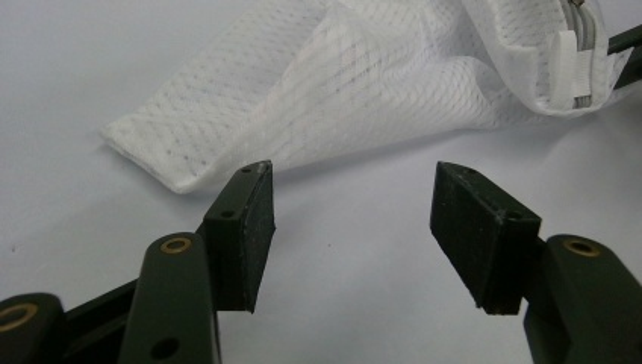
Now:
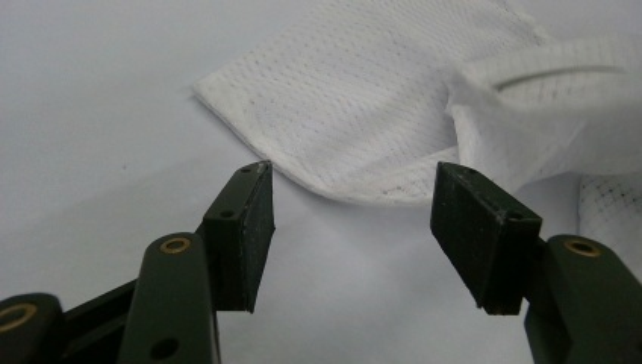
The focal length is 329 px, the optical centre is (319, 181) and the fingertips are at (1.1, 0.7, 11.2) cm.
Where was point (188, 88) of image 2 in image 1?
[96, 134]
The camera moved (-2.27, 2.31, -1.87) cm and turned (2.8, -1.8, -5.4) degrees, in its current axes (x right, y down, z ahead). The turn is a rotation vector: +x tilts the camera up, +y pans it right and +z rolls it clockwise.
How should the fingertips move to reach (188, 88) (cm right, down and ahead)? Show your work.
In image 1: (96, 134)
Lens distortion: small
Corrected for the turn = (96, 134) rotated by (-2.8, 1.8, 5.4) degrees = (117, 131)
Disparity in x = 117 - 188 = -71 px
Pixels from centre = 117 - 319 = -202 px
Depth = (focal length * move right - pixels from centre * move ahead) / disparity = (329 * (-2.27) - (-202) * (-1.87)) / (-71) = (-746.83 - 377.74) / (-71) = -1124.57 / (-71) = 15.8 cm
Right of the camera = (x - centre x) * depth / focal length = (188 - 319) * 15.8 / 329 = -6.3 cm
Down from the camera = (y - centre y) * depth / focal length = (88 - 181) * 15.8 / 329 = -4.5 cm
From the fingertips = (right, down, depth) - fingertips = (-6.3, -4.5, 15.8) - (1.1, 0.7, 11.2) = (-7.4, -5.2, 4.6) cm
Between the fingers? no
